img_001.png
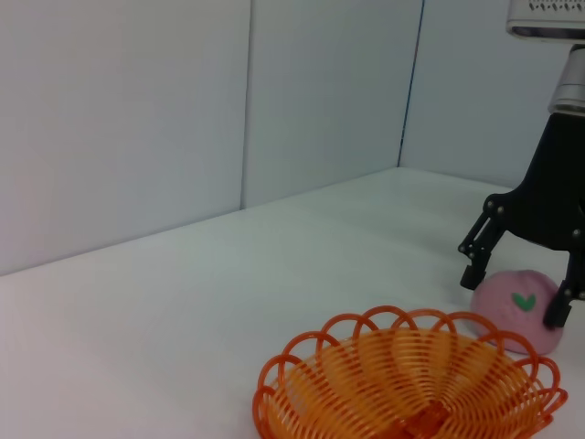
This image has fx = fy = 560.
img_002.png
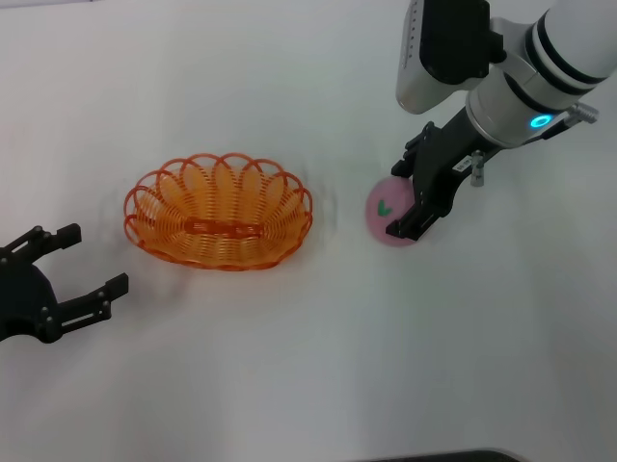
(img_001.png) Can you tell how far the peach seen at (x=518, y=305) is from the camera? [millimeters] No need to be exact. 369 millimeters
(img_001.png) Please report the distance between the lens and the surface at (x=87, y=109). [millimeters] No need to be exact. 453 millimeters
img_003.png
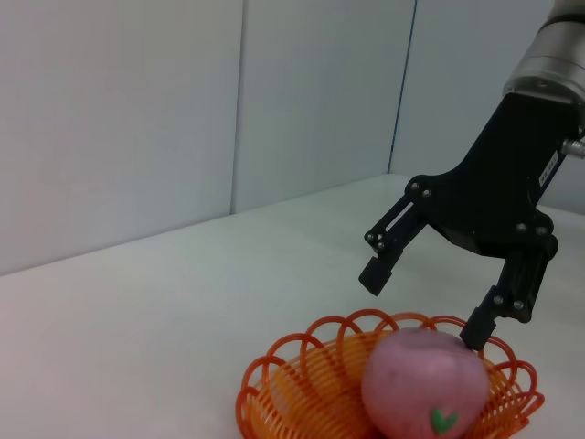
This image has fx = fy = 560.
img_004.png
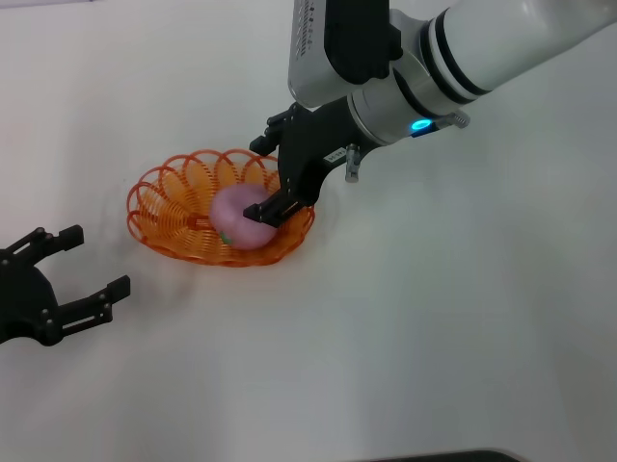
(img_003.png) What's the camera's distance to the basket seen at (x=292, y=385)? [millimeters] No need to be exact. 296 millimeters
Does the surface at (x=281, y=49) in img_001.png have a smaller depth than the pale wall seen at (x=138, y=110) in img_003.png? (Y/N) N
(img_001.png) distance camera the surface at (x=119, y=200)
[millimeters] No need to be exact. 501 millimeters
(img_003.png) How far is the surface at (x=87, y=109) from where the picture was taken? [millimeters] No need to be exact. 461 millimeters
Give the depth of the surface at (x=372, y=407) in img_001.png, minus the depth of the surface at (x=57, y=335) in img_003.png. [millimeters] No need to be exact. -78 millimeters
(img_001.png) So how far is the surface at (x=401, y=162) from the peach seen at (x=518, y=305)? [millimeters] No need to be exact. 543 millimeters
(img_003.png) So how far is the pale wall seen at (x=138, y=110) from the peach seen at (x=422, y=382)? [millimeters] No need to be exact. 353 millimeters
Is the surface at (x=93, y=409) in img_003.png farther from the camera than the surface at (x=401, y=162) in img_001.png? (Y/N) N
